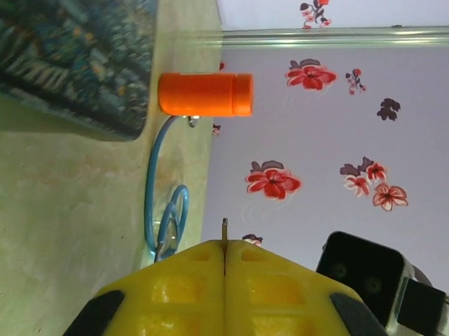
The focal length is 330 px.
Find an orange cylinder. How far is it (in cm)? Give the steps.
Pixel: (216, 94)
Edge pixels: (158, 94), (253, 94)
Apparent size = 253 - 158 = 95 px
Real size ≈ 11.2 cm
Depth = focal length * real size / apparent size = 330 * 11.2 / 95 = 38.9 cm
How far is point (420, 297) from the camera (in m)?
0.16
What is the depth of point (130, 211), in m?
0.33
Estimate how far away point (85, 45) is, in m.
0.10
